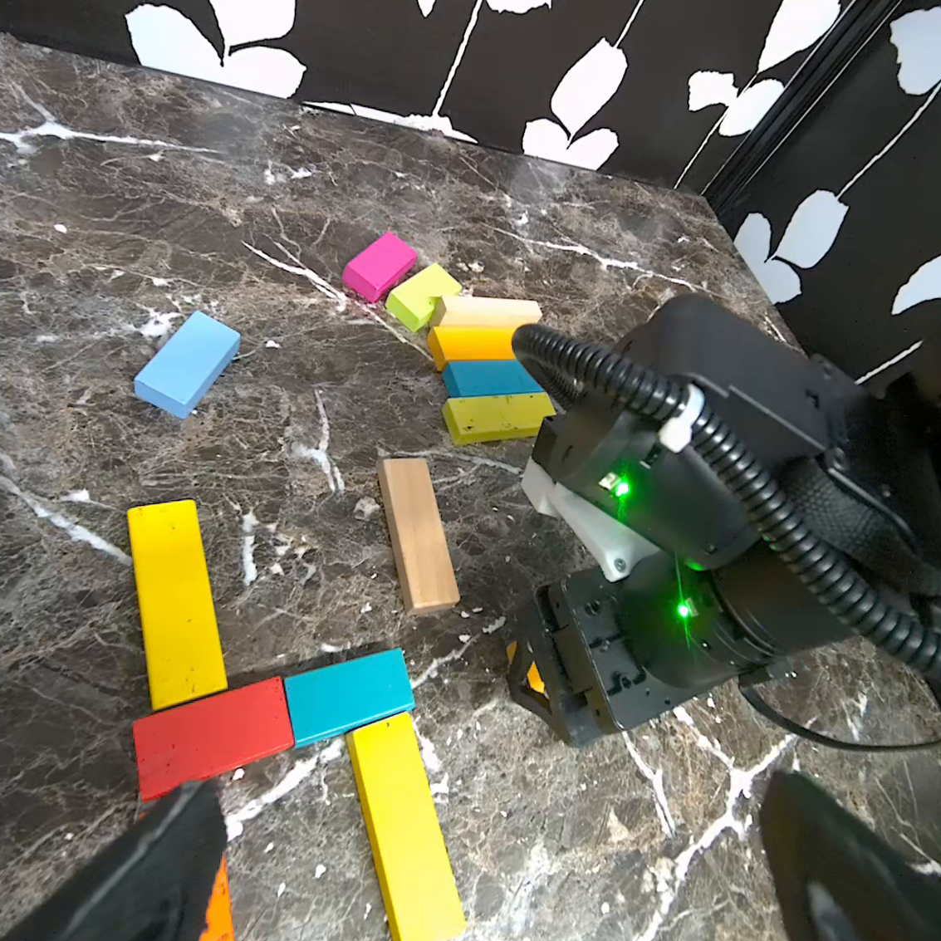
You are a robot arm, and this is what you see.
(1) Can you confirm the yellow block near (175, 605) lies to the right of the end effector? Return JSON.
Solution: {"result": false}
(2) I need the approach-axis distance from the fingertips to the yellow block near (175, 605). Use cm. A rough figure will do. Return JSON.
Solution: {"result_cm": 14}
